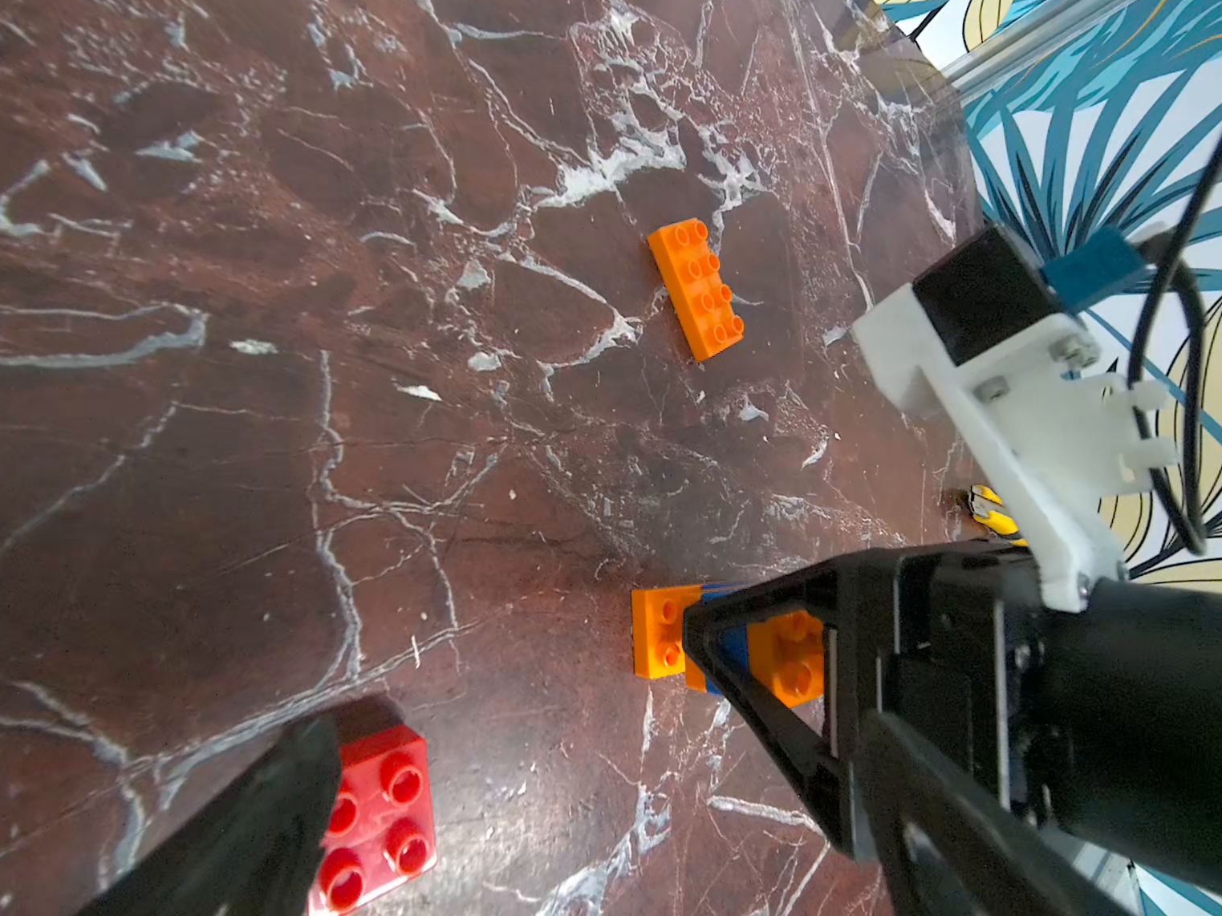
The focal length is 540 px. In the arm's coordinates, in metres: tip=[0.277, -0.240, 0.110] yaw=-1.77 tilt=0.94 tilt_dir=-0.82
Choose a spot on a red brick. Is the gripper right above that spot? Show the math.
Red brick: pixel (381, 822)
Spot straight below the gripper: (403, 670)
Offset right in the image ≈ -0.010 m
Offset up in the image ≈ -0.032 m
Image right, in the arm's axes = (cos(yaw), sin(yaw)) = (cos(-1.77), sin(-1.77)) = (-0.198, -0.980)
Image up, in the arm's axes = (-sin(yaw), cos(yaw)) = (0.980, -0.198)
Move = offset right × image right + offset up × image up = -0.010 × (-0.198, -0.980) + (-0.032) × (0.980, -0.198) = (-0.029, 0.016) m
Target = tip + move = (0.277, -0.240) + (-0.029, 0.016) = (0.248, -0.224) m
Length of the move = √((-0.029)² + 0.016²) = 0.033 m
Lined up (within 0.02 m)? 0.033 ≥ 0.02, so no
